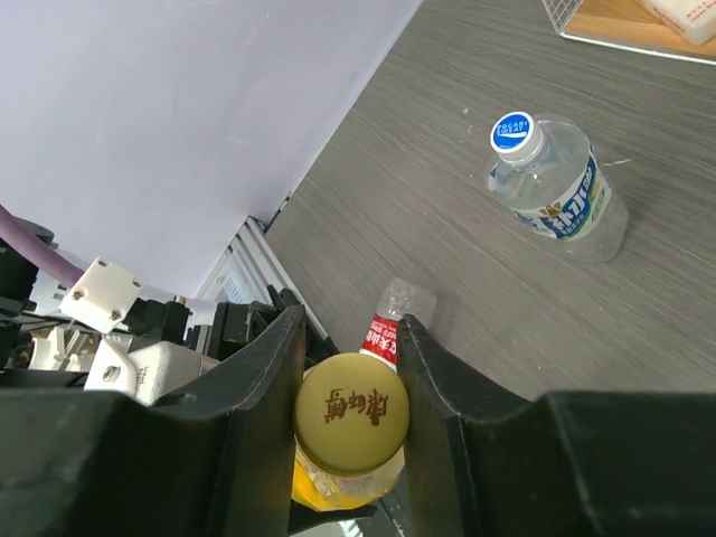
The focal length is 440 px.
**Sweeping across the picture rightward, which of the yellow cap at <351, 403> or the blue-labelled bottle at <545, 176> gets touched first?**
the yellow cap

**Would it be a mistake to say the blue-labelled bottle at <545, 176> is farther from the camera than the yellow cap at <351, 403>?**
no

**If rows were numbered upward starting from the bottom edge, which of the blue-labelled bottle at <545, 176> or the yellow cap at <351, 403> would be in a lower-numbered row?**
the yellow cap

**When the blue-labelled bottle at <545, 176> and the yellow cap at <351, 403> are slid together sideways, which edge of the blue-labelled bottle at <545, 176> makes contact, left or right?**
left

